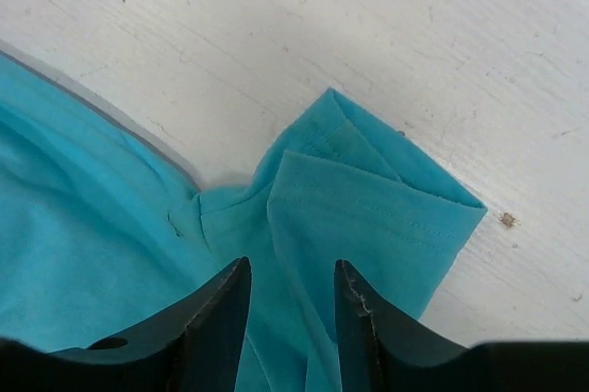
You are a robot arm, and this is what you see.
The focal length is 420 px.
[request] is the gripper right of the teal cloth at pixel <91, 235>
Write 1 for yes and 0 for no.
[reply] 1
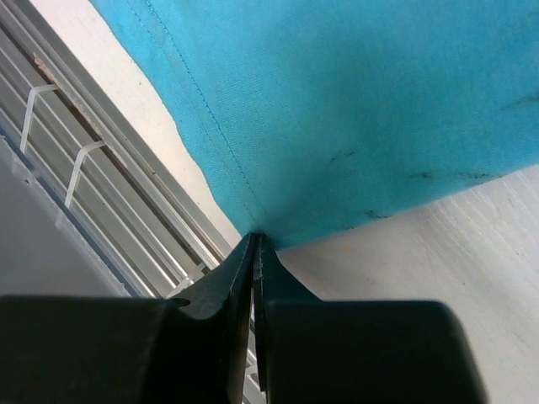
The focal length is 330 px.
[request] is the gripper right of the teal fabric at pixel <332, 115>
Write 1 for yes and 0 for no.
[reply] 0
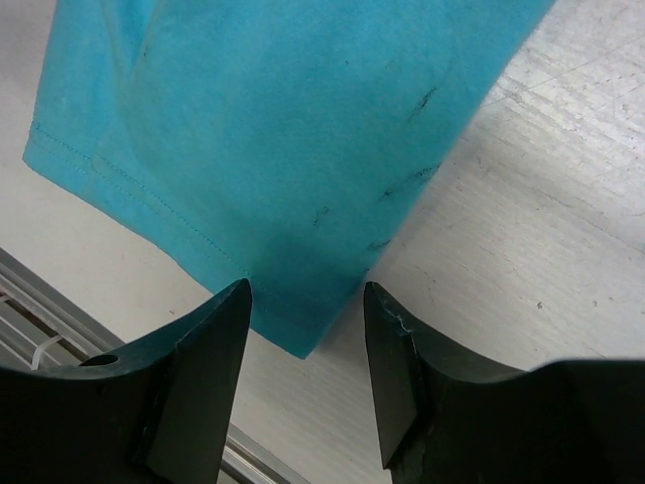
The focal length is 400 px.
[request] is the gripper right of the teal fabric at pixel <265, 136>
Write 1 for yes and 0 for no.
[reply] 1
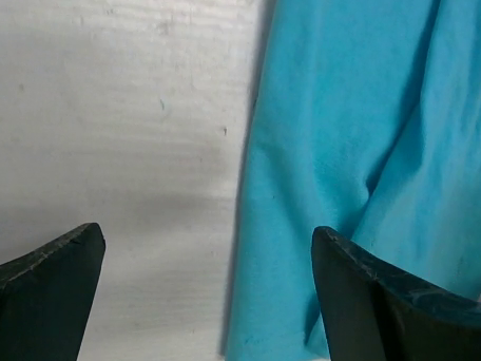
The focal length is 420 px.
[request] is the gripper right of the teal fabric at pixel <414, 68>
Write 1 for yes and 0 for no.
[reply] 0
